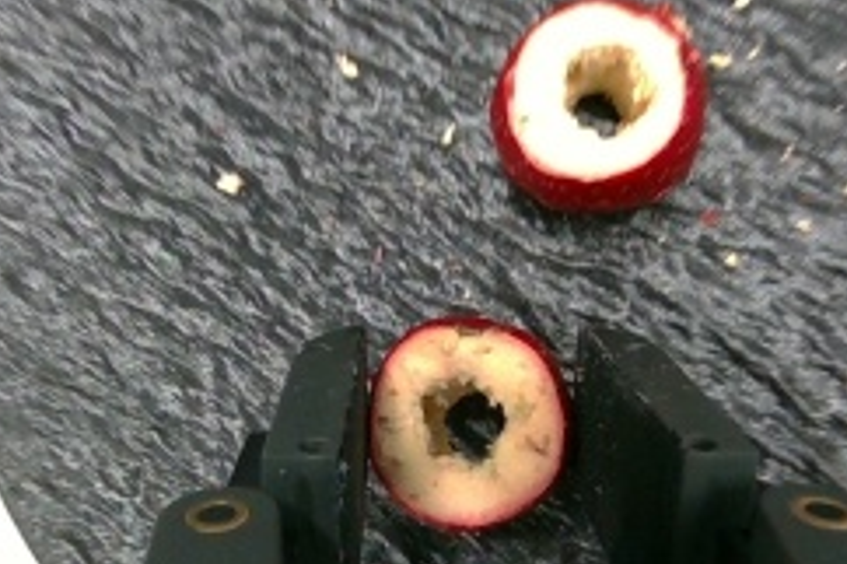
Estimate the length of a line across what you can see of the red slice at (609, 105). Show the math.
Actual size ≈ 2.9 cm
Endpoints: (491, 105), (705, 105)
Apparent size = 705 − 491 = 214 px
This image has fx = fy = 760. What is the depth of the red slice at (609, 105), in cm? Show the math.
Depth = focal length × actual size / apparent size = 760 × 2.9 / 214 = 10.3 cm
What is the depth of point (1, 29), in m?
0.138
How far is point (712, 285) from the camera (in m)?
0.118
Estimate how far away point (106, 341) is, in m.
0.136
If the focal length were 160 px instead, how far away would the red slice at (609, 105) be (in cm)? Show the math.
Depth = focal length × actual size / apparent size = 160 × 2.9 / 214 = 2.2 cm
